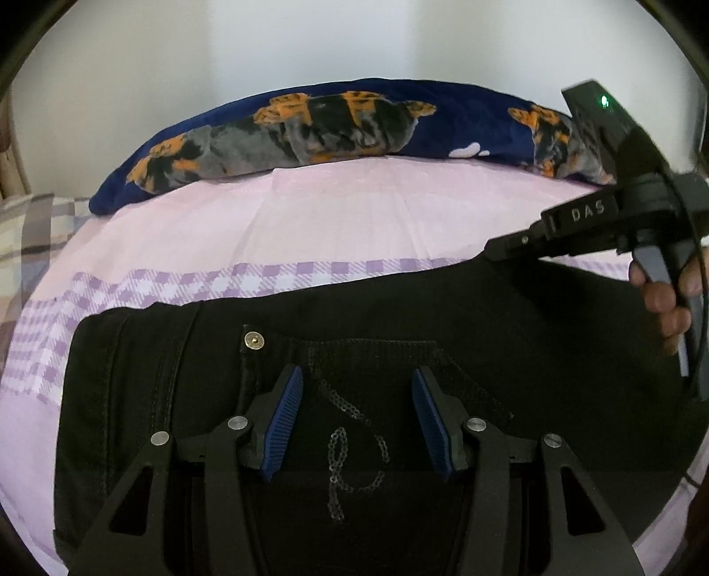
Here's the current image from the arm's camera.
distance camera point (175, 363)
Tell me briefly. About 11.3 cm from the camera.
distance camera the metal rivet near (253, 340)
Tell me briefly. About 12.7 cm from the camera.
distance camera the sequinned back pocket near (377, 399)
Tell me briefly. About 11.7 cm from the camera.
distance camera point (331, 197)
Tell me briefly. About 26.6 cm from the camera.
distance camera point (583, 226)
Tell me briefly. About 9.6 cm from the camera.
distance camera point (414, 230)
Tell me briefly. About 22.9 cm from the camera.
